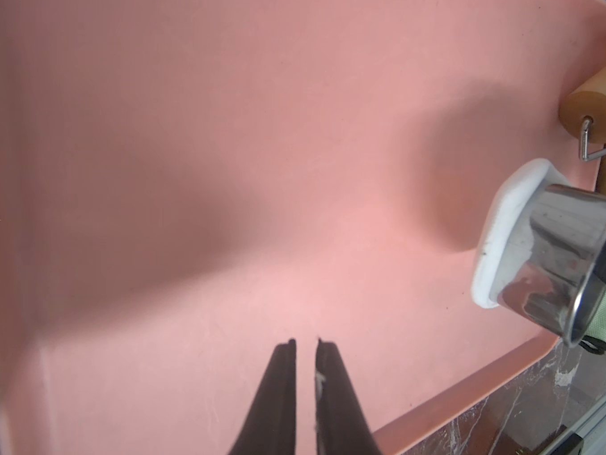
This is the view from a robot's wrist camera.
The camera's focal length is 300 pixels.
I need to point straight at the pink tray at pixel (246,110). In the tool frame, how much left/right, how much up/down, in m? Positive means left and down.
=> (0.022, -0.062)
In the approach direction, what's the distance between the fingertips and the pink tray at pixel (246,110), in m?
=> 0.051
